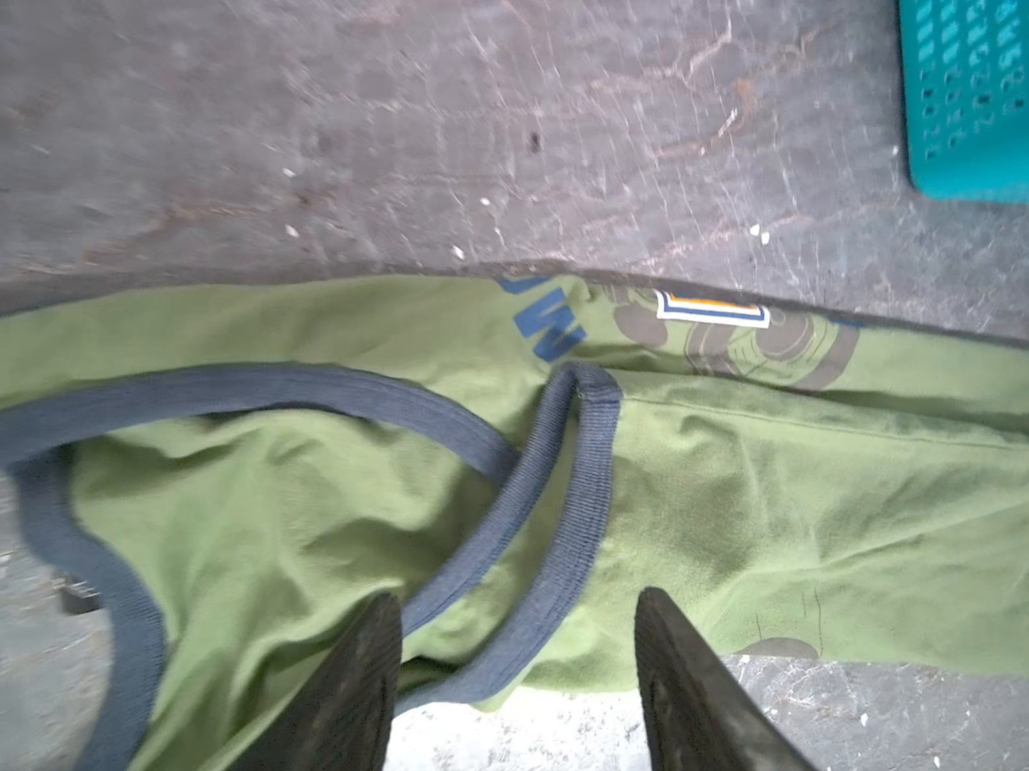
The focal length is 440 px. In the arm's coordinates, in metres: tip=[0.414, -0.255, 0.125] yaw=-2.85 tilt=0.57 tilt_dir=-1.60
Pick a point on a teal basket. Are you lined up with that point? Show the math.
Teal basket: at (1013, 136)
Going straight down, the gripper lands at: (468, 514)
Error right in the image ≈ 0.249 m
Error up in the image ≈ 0.162 m
Image right, in the arm's axes = (cos(yaw), sin(yaw)) = (cos(-2.85), sin(-2.85)) = (-0.958, -0.287)
Image up, in the arm's axes = (-sin(yaw), cos(yaw)) = (0.287, -0.958)
Move = error right × image right + error up × image up = 0.249 × (-0.958, -0.287) + 0.162 × (0.287, -0.958) = (-0.192, -0.227) m
Target = tip + move = (0.414, -0.255) + (-0.192, -0.227) = (0.222, -0.482) m
Distance to move = √((-0.192)² + (-0.227)²) = 0.297 m
Lined up (within 0.02 m)? 0.297 ≥ 0.02, so no
